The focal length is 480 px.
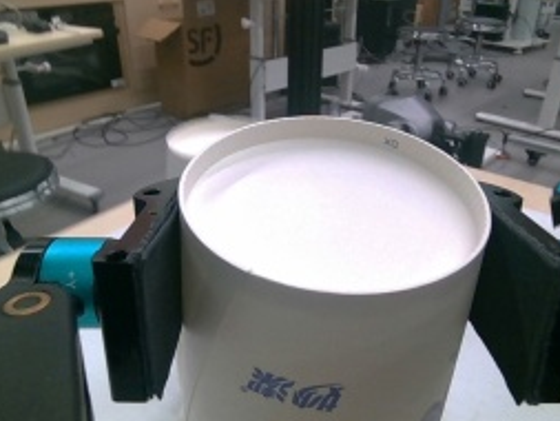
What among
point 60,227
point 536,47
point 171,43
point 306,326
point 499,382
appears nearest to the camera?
point 306,326

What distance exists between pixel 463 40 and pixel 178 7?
278.1 cm

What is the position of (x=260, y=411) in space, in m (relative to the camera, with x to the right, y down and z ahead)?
(-0.004, 0.035, 0.085)

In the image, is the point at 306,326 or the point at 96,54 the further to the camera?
the point at 96,54

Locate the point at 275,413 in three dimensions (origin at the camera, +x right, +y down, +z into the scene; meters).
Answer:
(-0.001, 0.035, 0.084)

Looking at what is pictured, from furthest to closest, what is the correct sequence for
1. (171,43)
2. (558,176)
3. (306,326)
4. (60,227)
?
(171,43), (558,176), (60,227), (306,326)

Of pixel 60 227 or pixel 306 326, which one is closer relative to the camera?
pixel 306 326

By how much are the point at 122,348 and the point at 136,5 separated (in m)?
2.95

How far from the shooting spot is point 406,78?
132.33 inches

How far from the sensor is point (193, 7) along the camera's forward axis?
243.3 centimetres

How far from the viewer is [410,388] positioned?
0.275ft

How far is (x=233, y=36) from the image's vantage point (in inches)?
104.41

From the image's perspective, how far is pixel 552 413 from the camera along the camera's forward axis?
0.30 metres

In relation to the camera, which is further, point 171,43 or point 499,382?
point 171,43

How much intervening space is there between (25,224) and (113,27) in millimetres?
1395

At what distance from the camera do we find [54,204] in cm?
185.2

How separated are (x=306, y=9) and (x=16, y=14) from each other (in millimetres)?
1008

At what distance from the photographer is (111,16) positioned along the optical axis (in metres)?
2.60

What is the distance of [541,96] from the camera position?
3.17 metres

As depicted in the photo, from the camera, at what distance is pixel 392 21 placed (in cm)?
409.8

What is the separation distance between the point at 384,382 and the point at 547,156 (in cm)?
256.5

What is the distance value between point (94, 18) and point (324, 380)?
9.337 feet

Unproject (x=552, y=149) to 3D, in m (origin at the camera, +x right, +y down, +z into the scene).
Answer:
(1.234, -0.276, 2.168)
